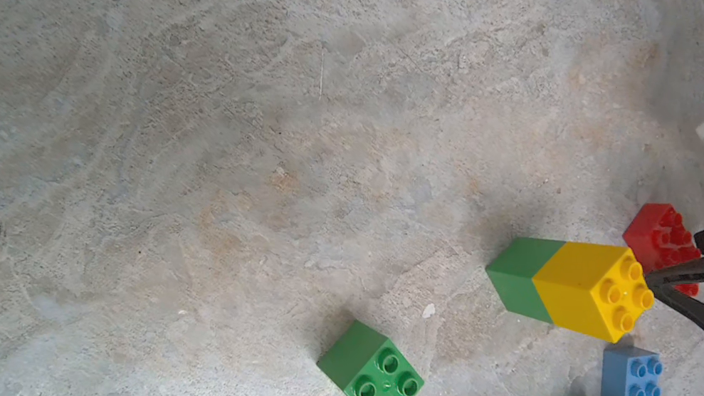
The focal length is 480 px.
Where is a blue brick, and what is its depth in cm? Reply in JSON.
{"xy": [631, 367], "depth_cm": 31.5}
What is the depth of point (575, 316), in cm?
23.9
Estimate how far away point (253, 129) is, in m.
0.22
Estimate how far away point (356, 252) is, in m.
0.25
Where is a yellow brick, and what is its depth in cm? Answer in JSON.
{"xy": [593, 290], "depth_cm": 21.7}
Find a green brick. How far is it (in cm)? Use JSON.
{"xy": [370, 370], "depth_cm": 21.7}
